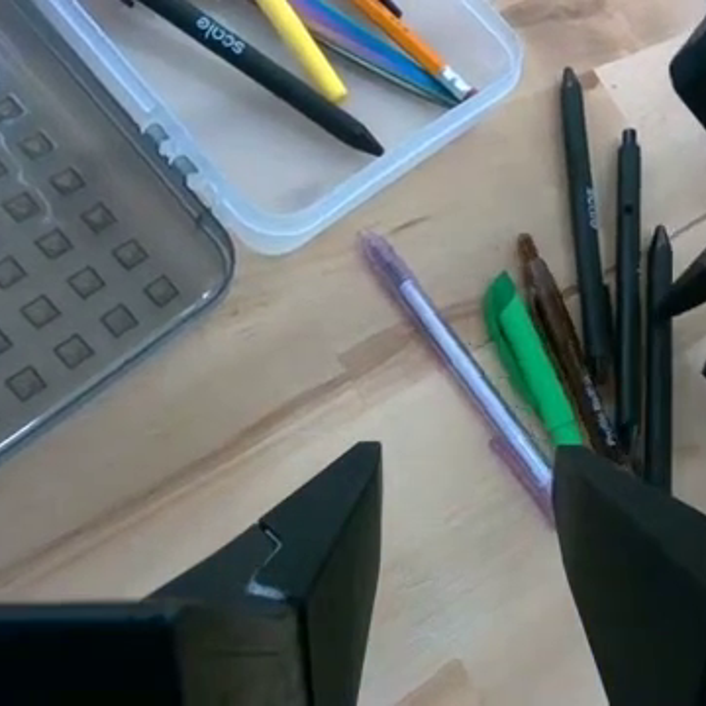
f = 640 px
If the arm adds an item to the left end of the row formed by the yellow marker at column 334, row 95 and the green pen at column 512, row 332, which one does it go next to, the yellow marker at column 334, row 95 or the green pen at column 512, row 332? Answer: the yellow marker
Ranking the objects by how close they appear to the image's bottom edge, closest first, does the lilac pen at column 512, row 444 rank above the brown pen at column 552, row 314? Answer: yes
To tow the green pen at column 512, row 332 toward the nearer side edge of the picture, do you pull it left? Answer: no
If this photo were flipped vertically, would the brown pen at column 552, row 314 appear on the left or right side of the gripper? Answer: right
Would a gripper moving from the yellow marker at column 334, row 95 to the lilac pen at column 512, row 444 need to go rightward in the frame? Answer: yes
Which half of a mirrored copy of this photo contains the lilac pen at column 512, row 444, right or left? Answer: left
